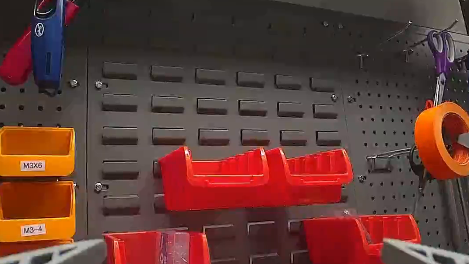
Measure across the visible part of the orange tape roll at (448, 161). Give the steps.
Real size ≈ 11.3 cm
Edge pixels: (441, 104), (450, 179)
Apparent size = √((450 − 441)² + (179 − 104)²) = 76 px
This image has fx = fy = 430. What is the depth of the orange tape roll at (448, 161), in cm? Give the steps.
Distance from the camera = focal length × real size ÷ apparent size = 430 × 11.3 ÷ 76 = 63.9 cm
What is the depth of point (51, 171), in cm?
50.7
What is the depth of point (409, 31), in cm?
92.1
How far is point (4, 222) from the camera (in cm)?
46.9
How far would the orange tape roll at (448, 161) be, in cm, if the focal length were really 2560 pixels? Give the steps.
Distance from the camera = focal length × real size ÷ apparent size = 2560 × 11.3 ÷ 76 = 380.6 cm
